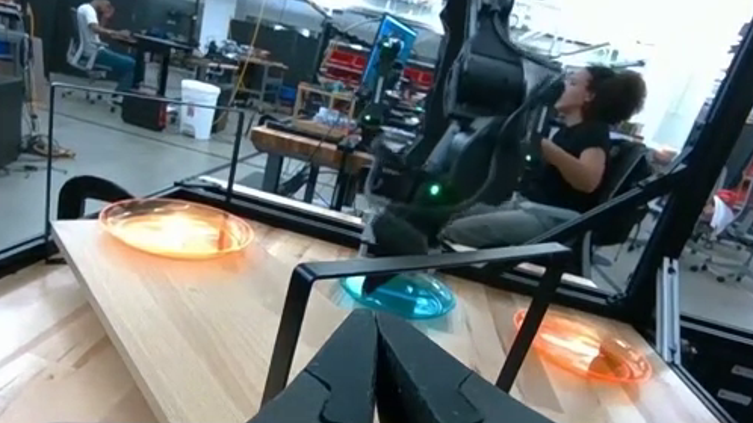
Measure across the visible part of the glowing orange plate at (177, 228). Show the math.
True size: about 17.3 cm
Edges: (100, 216), (252, 241)
Size in pixels = sqrt((252 - 100)^2 + (241 - 216)^2) = 154 px
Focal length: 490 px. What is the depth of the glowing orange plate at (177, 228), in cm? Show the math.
Distance = focal length * true size / size in pixels = 490 * 17.3 / 154 = 55.0 cm
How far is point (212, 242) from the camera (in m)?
0.548
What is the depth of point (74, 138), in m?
4.120
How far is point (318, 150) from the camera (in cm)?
175.2
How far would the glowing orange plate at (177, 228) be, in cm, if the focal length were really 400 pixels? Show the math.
Distance = focal length * true size / size in pixels = 400 * 17.3 / 154 = 44.9 cm
